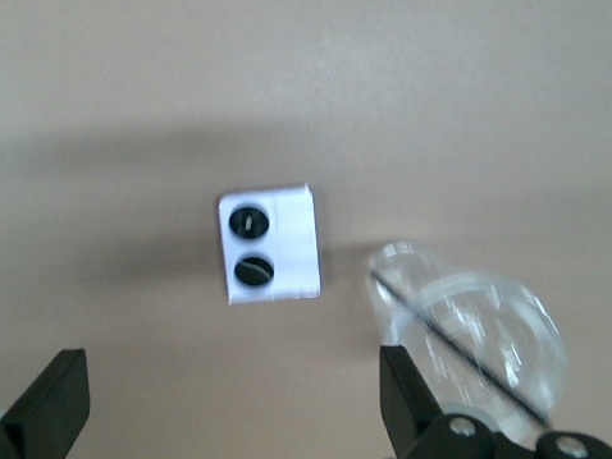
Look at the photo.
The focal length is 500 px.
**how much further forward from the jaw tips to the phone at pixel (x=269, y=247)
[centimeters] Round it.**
23cm.

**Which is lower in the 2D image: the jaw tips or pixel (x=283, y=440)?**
Pixel (x=283, y=440).

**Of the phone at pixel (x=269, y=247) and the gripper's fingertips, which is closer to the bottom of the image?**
The gripper's fingertips.

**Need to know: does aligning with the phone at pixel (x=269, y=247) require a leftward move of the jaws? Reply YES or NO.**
NO.

